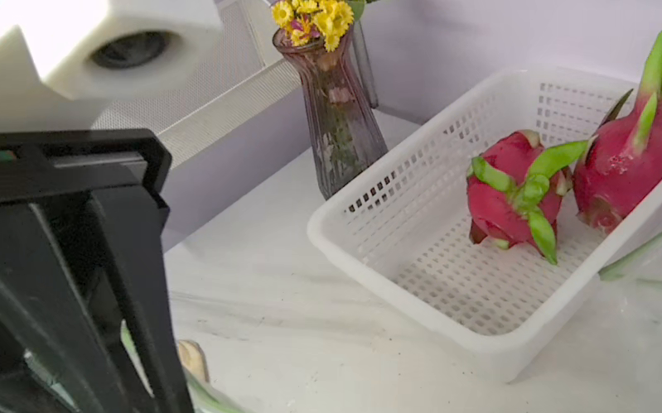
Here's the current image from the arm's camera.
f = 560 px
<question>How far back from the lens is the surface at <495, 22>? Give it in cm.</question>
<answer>In camera coordinates, the surface at <495, 22> has a depth of 69.3 centimetres.</answer>
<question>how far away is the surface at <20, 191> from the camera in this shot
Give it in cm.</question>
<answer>The camera sees the surface at <20, 191> at a depth of 15.7 centimetres.</answer>
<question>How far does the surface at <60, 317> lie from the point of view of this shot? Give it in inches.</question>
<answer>The surface at <60, 317> appears at a camera distance of 5.7 inches.</answer>
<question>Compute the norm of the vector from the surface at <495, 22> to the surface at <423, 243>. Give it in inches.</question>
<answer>As the crow flies, the surface at <495, 22> to the surface at <423, 243> is 10.5 inches.</answer>
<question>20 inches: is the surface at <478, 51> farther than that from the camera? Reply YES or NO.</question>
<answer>YES</answer>
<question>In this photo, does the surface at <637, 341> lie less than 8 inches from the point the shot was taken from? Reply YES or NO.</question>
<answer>NO</answer>
